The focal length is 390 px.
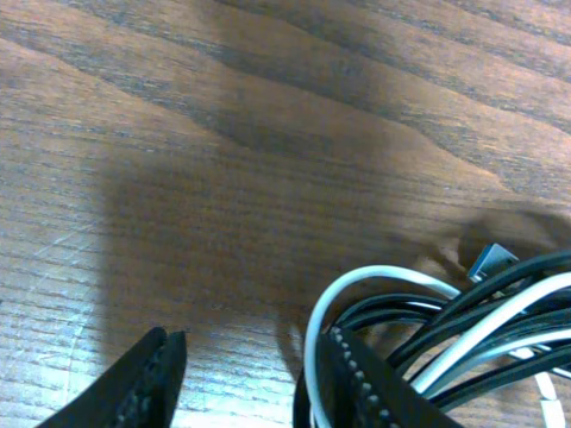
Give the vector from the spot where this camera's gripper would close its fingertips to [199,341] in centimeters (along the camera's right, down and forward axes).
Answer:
(-1.5, 0.2, 1.3)

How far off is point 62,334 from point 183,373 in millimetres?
35

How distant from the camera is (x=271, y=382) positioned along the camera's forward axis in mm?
112

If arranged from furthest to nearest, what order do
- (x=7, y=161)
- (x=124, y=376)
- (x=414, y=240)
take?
(x=414, y=240), (x=7, y=161), (x=124, y=376)

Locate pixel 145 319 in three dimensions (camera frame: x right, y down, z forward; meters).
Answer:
(-0.039, 0.030, 0.105)

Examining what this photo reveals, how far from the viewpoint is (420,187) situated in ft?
0.390

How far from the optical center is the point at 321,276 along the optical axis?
0.374 feet

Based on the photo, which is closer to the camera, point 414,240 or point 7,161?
point 7,161

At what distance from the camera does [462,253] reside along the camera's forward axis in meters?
0.122

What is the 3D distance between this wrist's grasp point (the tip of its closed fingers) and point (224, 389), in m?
0.024

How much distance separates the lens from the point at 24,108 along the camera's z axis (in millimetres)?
97

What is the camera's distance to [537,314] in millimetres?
109

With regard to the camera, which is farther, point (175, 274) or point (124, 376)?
point (175, 274)

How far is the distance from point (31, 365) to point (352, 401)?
8.6cm

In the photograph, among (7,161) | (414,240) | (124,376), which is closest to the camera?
(124,376)

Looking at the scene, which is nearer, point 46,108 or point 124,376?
point 124,376

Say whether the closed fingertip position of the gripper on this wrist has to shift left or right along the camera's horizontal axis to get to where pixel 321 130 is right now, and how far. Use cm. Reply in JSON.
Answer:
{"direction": "right", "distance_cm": 1.9}

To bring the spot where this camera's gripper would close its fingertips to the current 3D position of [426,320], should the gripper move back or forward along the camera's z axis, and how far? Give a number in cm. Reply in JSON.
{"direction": "forward", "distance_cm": 1.9}

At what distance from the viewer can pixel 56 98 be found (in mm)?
98

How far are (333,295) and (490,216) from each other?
0.180ft

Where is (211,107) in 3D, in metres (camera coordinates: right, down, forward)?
(-0.021, -0.030, 0.106)

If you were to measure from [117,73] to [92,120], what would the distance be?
1.5 cm

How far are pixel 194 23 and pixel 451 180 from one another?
8.7cm

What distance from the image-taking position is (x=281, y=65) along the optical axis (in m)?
0.110

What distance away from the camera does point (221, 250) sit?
0.108 m

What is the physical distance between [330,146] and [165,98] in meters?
0.048

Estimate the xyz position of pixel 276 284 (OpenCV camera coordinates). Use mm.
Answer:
(-3, 20, 112)
